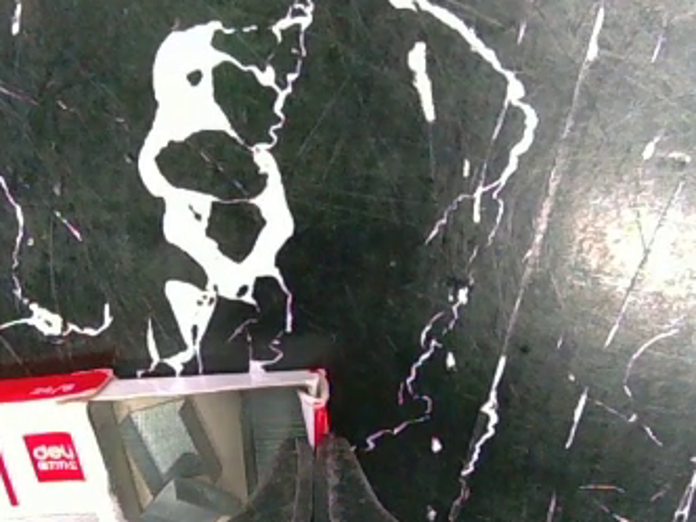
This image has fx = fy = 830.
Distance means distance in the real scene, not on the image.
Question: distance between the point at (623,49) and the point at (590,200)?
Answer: 0.9 in.

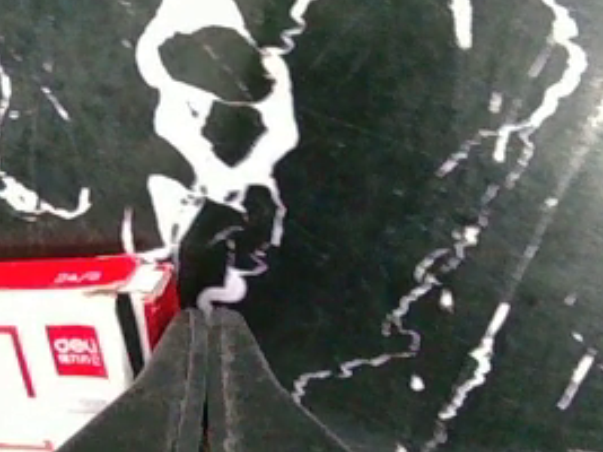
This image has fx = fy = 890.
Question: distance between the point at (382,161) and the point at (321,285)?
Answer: 1.0 in.

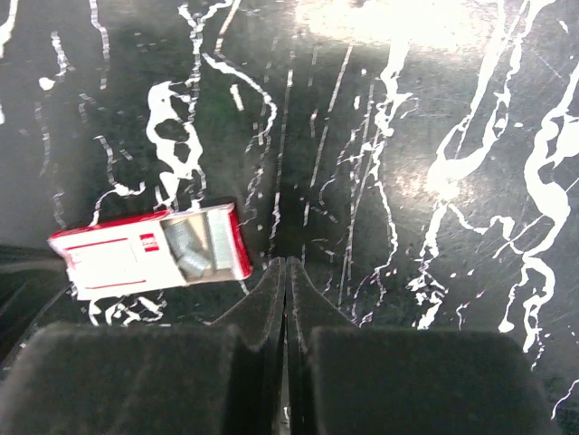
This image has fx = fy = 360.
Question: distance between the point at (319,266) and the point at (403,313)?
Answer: 2.1 in.

